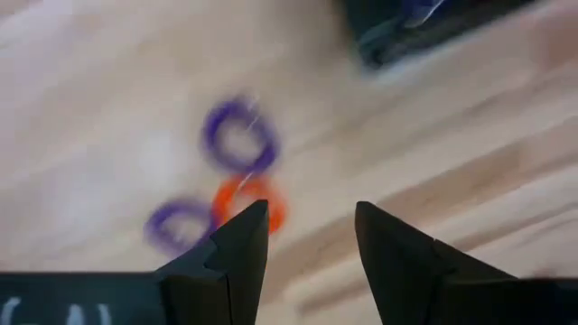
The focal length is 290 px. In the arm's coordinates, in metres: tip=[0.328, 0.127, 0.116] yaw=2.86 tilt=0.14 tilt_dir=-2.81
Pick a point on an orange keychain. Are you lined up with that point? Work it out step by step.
Orange keychain: pixel (251, 186)
Where the gripper would land: (288, 150)
Gap right in the picture ≈ -0.029 m
Gap up in the picture ≈ -0.028 m
Picture right, in the arm's axes = (cos(yaw), sin(yaw)) = (cos(2.86), sin(2.86)) = (-0.961, 0.278)
Picture up, in the arm's axes = (-sin(yaw), cos(yaw)) = (-0.278, -0.961)
Move = gap right × picture right + gap up × picture up = -0.029 × (-0.961, 0.278) + (-0.028) × (-0.278, -0.961) = (0.036, 0.019) m
New position = tip + move = (0.328, 0.127) + (0.036, 0.019) = (0.364, 0.146) m
Length of the move = √(0.036² + 0.019²) = 0.041 m
Lined up (within 0.02 m)? 0.041 ≥ 0.02, so no
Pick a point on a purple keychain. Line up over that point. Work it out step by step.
Purple keychain: pixel (233, 111)
Where the gripper would land: (288, 150)
Gap right in the picture ≈ -0.039 m
Gap up in the picture ≈ 0.029 m
Picture right, in the arm's axes = (cos(yaw), sin(yaw)) = (cos(2.86), sin(2.86)) = (-0.961, 0.278)
Picture up, in the arm's axes = (-sin(yaw), cos(yaw)) = (-0.278, -0.961)
Move = gap right × picture right + gap up × picture up = -0.039 × (-0.961, 0.278) + 0.029 × (-0.278, -0.961) = (0.029, -0.039) m
New position = tip + move = (0.328, 0.127) + (0.029, -0.039) = (0.357, 0.088) m
Length of the move = √(0.029² + (-0.039)²) = 0.049 m
Lined up before moving (within 0.02 m)? 0.049 ≥ 0.02, so no
